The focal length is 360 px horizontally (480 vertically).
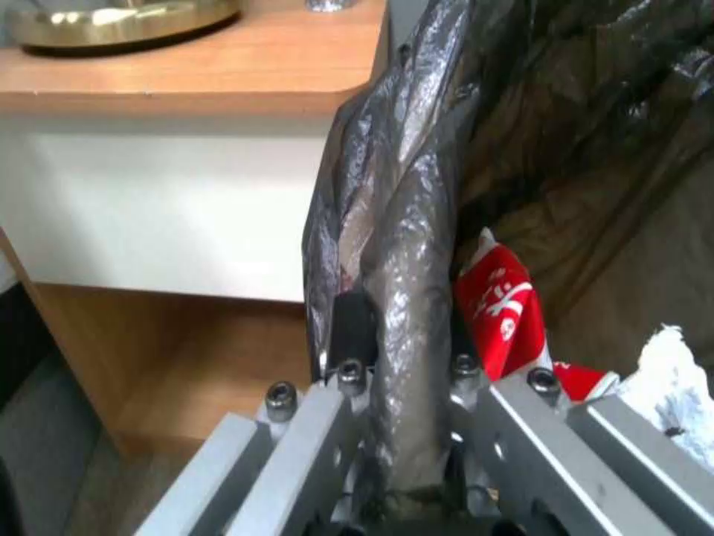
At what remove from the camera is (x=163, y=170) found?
0.287m

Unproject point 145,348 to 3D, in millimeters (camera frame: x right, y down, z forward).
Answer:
(-328, 89, 564)

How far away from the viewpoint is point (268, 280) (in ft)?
1.129

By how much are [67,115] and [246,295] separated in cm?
17.8

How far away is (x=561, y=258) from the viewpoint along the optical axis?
0.234 m

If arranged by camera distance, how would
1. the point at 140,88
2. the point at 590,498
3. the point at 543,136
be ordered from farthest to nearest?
the point at 140,88
the point at 543,136
the point at 590,498

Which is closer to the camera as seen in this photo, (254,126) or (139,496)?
(254,126)

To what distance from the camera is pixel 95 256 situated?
0.355 m

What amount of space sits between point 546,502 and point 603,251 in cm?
20.0

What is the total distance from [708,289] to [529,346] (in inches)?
4.54

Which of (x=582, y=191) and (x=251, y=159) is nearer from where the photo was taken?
(x=582, y=191)

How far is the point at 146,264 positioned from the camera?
351 mm

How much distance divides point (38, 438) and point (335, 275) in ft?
1.563

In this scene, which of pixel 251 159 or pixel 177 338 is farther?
pixel 177 338

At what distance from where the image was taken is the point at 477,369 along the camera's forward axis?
108 millimetres

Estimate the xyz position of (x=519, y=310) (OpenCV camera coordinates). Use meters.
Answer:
(0.079, 0.014, 0.173)

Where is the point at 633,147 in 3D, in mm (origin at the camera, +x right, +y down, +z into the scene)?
(151, -51, 196)

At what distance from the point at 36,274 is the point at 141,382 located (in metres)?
0.216

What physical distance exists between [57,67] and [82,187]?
0.074 metres

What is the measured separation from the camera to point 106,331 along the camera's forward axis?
491 mm

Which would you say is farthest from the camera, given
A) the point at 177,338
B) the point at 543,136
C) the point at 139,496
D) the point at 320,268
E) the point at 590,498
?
the point at 177,338

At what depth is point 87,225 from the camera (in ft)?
1.091

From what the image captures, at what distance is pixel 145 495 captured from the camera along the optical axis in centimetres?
50.9
